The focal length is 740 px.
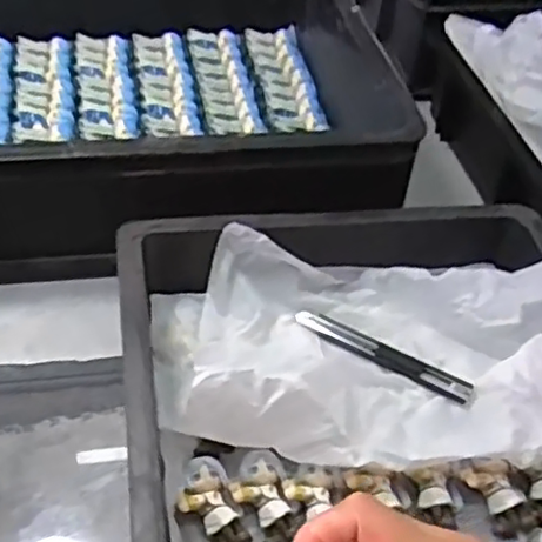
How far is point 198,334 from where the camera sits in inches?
21.00

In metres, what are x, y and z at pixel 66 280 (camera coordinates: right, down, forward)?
(-0.168, 0.009, 0.602)

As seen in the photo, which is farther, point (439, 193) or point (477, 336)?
point (439, 193)

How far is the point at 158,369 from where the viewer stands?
20.35 inches

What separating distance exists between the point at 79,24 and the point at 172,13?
0.339 ft

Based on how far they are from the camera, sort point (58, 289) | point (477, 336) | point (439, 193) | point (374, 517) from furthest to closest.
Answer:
point (439, 193)
point (58, 289)
point (477, 336)
point (374, 517)

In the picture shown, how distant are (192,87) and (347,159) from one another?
0.857 ft

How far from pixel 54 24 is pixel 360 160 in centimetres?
43.3

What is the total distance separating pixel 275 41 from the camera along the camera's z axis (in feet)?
2.859

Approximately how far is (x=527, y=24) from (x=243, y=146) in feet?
1.096

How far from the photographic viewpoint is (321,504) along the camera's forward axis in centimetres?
43.9

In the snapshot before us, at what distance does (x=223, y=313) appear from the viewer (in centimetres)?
54.0

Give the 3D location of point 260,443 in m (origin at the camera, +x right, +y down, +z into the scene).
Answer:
(-0.007, 0.107, 0.447)

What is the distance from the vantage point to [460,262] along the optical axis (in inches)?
22.73

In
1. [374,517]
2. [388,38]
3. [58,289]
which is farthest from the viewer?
[388,38]

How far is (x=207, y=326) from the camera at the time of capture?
21.09 inches

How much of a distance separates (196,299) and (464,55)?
1.269 feet

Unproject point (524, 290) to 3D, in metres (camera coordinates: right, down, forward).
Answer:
(0.173, 0.016, 0.520)

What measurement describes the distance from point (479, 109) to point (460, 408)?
328mm

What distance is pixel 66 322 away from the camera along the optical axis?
57.2 cm

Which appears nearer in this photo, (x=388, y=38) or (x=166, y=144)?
(x=166, y=144)

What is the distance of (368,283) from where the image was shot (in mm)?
571
